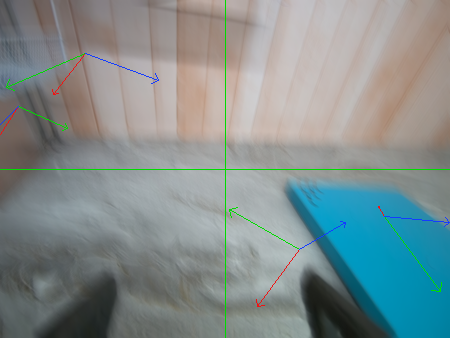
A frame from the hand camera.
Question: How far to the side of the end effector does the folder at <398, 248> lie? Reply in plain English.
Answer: 243 mm right, approximately.

